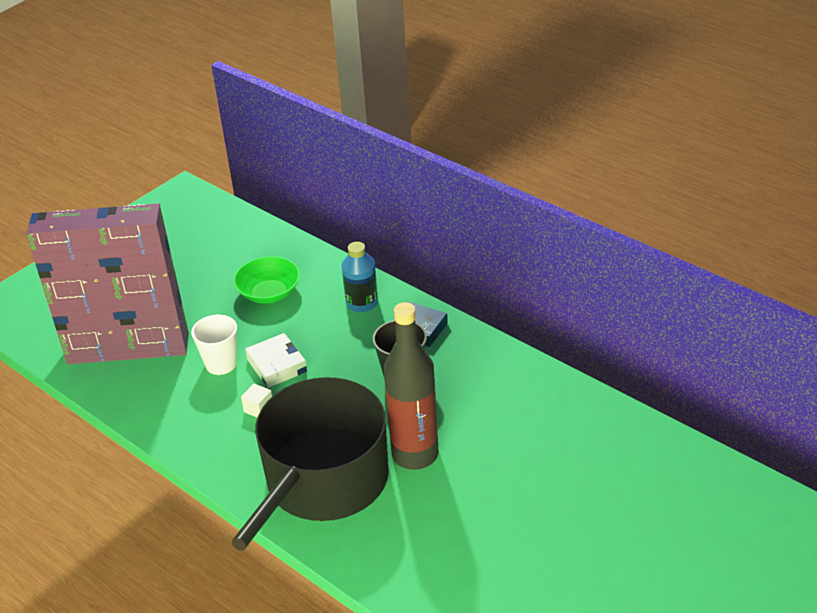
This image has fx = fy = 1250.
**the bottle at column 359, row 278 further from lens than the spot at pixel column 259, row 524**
yep

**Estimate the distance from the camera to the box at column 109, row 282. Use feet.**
about 6.9 feet

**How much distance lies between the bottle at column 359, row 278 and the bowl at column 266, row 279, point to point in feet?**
about 0.7 feet

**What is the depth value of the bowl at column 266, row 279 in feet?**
about 7.7 feet

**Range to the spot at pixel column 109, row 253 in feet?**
about 6.8 feet

